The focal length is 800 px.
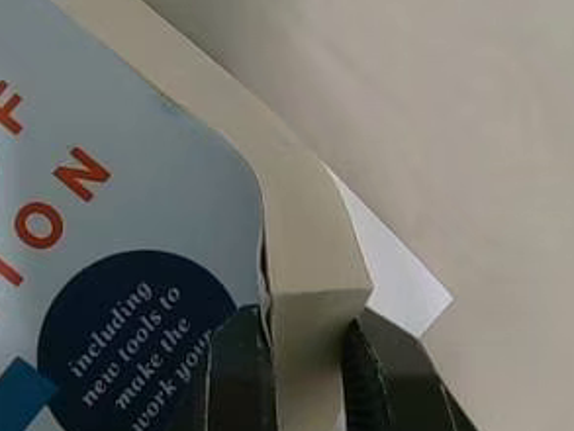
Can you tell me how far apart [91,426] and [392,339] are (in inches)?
1.94

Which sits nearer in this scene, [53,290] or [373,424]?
[373,424]

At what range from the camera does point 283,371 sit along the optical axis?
0.321 feet

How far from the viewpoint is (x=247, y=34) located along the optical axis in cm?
13.1

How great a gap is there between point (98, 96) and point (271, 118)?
0.091 ft

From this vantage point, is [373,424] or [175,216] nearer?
[373,424]

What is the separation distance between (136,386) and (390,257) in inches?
1.79

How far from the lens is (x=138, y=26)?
11.8 centimetres

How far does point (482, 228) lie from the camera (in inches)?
5.08

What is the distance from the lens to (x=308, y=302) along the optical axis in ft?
0.313

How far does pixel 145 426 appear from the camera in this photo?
0.365 feet

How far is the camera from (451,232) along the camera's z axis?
0.129 m

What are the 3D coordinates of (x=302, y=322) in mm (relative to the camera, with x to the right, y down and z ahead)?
(2, 13, 96)

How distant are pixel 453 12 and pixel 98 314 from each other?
7.4 cm

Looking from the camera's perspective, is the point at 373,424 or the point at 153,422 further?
the point at 153,422

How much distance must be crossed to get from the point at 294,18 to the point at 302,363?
0.196 ft

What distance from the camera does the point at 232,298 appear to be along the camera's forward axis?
0.112m

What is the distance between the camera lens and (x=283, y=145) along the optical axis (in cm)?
12.3

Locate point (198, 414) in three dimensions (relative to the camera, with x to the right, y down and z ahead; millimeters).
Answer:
(-9, 20, 77)

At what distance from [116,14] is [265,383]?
6.4 centimetres

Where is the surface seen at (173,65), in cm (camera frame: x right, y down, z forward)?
(-1.7, -2.2, 11.8)
